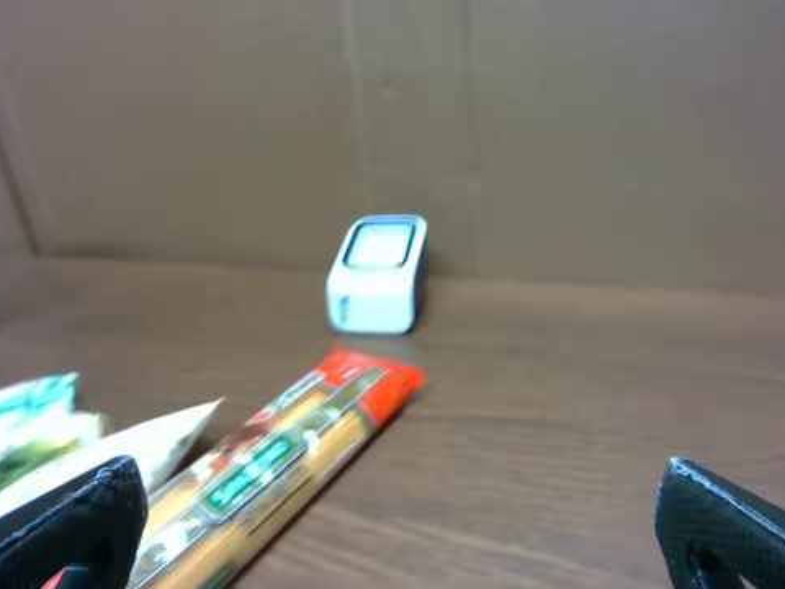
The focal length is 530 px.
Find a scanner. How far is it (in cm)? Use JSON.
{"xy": [376, 274], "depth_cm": 54.4}
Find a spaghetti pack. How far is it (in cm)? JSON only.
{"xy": [288, 450], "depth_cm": 34.6}
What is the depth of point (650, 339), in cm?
49.6
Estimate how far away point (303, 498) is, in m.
0.338
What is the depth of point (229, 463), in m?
0.329
